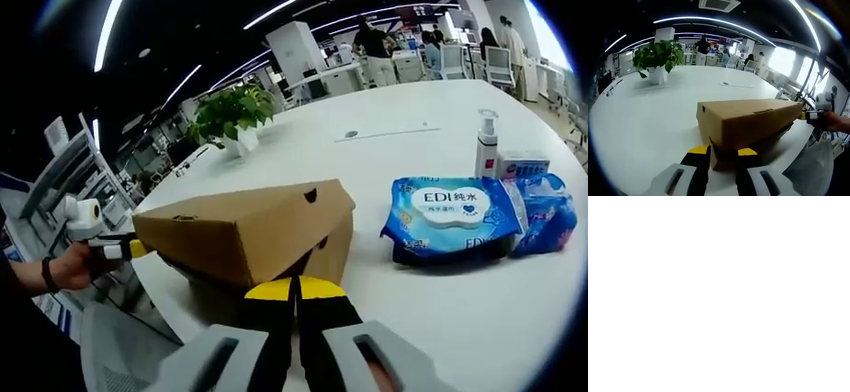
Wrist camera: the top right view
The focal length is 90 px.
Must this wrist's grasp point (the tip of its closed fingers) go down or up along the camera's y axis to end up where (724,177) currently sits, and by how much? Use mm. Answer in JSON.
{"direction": "down", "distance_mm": 117}

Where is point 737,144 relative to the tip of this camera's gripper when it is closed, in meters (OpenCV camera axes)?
(0.018, -0.010, -0.040)

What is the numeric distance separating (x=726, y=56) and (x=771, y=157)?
278.5 cm

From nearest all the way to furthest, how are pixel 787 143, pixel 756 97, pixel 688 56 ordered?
pixel 787 143 → pixel 756 97 → pixel 688 56

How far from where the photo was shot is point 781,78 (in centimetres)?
267.1

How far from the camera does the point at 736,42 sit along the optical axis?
4754mm

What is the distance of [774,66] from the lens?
366.4 centimetres

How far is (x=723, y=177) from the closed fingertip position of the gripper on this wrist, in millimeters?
121

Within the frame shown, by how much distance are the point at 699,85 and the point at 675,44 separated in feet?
1.129

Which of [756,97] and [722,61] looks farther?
[722,61]

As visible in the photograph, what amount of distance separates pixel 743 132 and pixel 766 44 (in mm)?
5984

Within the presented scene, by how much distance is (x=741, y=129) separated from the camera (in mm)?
82

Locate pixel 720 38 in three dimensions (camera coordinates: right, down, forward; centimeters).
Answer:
(-8.4, -240.2, 238.8)

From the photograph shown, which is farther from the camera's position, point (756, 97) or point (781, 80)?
point (781, 80)

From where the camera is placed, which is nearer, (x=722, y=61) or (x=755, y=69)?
(x=722, y=61)

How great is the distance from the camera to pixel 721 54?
8.848 feet

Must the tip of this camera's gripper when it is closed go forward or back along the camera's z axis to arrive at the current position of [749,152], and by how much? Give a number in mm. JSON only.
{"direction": "back", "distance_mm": 42}

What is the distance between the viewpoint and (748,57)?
8.688 feet

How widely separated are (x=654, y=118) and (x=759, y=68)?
3657mm

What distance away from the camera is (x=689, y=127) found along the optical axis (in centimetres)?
25.4

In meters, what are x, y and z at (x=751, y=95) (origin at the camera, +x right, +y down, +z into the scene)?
(0.181, -0.069, 0.527)

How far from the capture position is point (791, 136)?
0.290 meters

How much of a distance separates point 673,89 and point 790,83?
4.339 meters

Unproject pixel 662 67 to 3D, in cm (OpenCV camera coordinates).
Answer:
(-36.0, -22.8, 38.3)

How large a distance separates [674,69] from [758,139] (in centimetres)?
90.7

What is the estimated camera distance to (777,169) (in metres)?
0.169

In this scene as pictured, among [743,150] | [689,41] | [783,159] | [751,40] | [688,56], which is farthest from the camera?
[689,41]
